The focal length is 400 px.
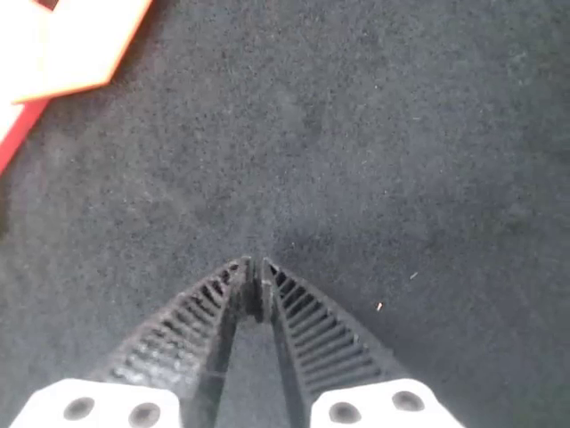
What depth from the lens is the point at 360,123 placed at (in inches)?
5.64

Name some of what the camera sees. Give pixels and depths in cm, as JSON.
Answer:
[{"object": "red triangle", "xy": [13, 144], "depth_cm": 15.9}, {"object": "orange parallelogram", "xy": [67, 45], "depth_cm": 15.4}]

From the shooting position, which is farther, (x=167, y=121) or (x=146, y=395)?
(x=167, y=121)

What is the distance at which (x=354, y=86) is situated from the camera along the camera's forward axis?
145 millimetres

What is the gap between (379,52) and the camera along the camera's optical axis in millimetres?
144

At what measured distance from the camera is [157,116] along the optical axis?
0.153m

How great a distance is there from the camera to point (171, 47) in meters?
0.155

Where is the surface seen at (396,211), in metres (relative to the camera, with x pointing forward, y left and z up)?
(0.140, -0.040, -0.001)

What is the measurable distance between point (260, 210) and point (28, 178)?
9.3 cm

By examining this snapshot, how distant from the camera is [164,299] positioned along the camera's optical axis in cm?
13.7

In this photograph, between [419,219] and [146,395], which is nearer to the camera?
[146,395]

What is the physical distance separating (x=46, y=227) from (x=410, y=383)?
0.133 meters

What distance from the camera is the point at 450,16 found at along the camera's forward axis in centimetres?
14.1

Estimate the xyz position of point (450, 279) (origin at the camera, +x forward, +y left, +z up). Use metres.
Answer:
(0.136, -0.057, -0.024)

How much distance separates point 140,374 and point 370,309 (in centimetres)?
8.2

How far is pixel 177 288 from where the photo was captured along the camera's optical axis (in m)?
0.137

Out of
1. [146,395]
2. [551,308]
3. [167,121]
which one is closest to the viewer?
[146,395]

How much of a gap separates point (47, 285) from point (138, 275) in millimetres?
34
